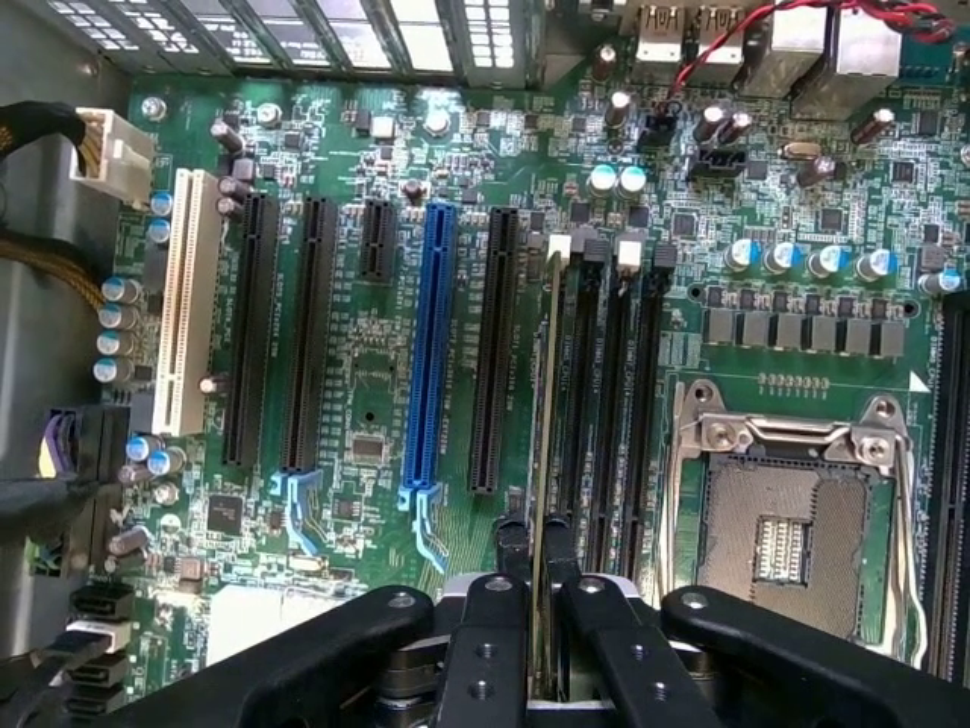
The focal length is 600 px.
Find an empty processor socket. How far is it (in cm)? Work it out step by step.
Pixel: (781, 531)
Opposite edges: (707, 539), (857, 554)
Span in pixels = √((857 - 707)² + (554 - 539)²) = 151 px
Actual span ≈ 4.6 cm
Depth = focal length × actual span / span in pixels = 600 × 4.6 / 151 = 18.3 cm
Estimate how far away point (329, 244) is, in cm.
19.7
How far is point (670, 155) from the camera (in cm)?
19.3
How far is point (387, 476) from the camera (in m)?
0.198
